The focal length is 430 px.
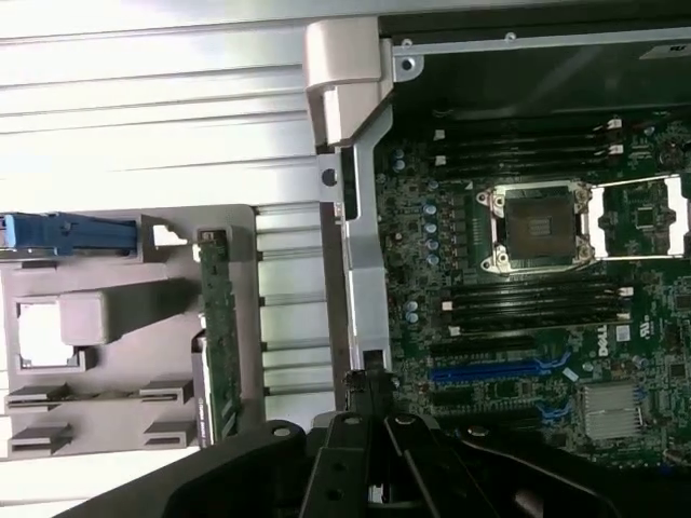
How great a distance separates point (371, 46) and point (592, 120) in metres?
0.245

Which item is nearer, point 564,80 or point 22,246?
point 22,246

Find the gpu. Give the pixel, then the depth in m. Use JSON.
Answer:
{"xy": [219, 344], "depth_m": 0.309}

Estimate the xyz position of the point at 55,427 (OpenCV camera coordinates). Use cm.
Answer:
(-24.9, 14.1, 36.2)

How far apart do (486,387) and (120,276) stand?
326 mm

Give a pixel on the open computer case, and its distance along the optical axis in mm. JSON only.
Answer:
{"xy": [363, 281], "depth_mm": 203}

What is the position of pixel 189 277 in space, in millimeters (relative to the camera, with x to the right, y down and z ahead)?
(-133, 12, 364)

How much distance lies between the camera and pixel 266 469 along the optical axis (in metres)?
0.095

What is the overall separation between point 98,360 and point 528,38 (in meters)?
0.393

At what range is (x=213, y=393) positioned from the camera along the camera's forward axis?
29.2cm

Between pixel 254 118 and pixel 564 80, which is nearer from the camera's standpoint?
pixel 564 80

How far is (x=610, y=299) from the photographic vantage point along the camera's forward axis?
35.5 centimetres

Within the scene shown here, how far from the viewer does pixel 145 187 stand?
368 mm

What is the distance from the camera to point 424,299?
35.3 centimetres

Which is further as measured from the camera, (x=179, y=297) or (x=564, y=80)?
(x=179, y=297)

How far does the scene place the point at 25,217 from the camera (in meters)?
0.209

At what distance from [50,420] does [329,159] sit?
345 mm

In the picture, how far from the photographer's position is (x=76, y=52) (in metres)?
0.366

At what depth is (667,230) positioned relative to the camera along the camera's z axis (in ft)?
1.032
